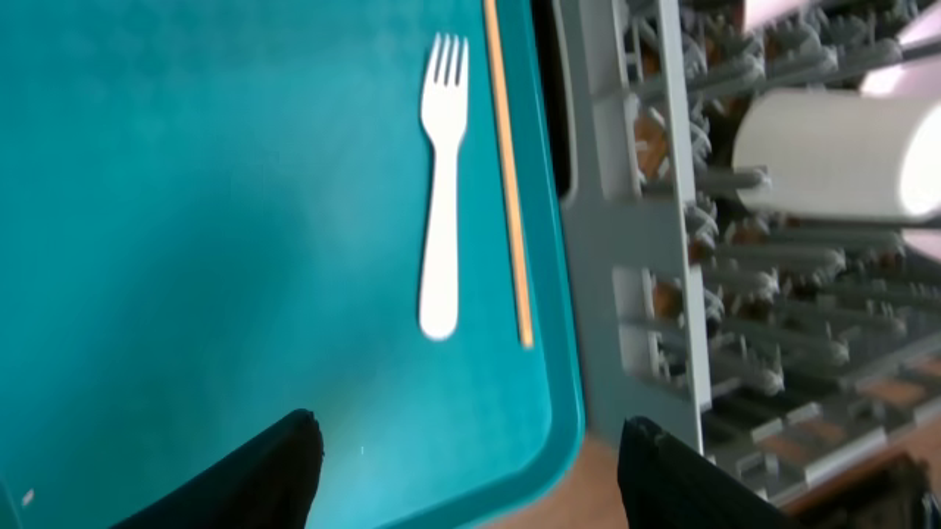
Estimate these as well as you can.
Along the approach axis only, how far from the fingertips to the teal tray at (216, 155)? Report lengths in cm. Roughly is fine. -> 15 cm.
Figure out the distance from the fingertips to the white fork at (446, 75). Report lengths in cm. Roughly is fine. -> 21 cm.
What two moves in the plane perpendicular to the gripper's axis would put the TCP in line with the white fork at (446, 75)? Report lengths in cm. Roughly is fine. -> 1 cm to the left and 5 cm up.
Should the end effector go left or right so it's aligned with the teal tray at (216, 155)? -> Left.
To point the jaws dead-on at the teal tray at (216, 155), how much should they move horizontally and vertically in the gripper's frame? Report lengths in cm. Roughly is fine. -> 12 cm to the left and 2 cm up.
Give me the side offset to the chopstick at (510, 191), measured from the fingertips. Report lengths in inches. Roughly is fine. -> 1 in to the right.
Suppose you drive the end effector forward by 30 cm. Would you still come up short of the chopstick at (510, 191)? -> Nope.
